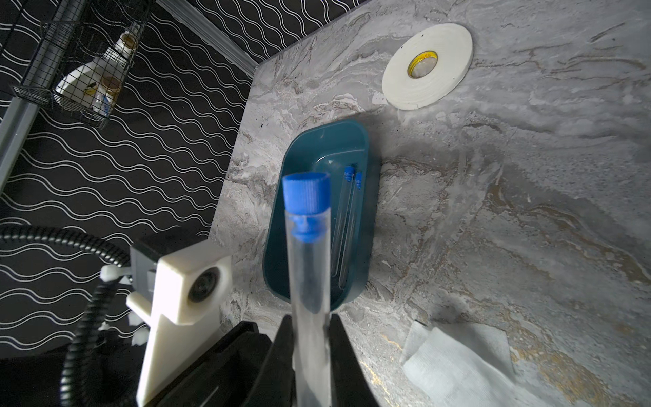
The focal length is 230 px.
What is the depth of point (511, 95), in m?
0.258
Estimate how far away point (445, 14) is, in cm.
33.9
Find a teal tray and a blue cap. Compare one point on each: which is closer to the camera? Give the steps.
Teal tray: pixel (333, 146), depth ~ 38.5 cm
Blue cap: pixel (306, 187), depth ~ 7.3 cm
Comparison: 7.3 < 38.5
Closer: blue cap
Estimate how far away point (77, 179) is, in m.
0.489
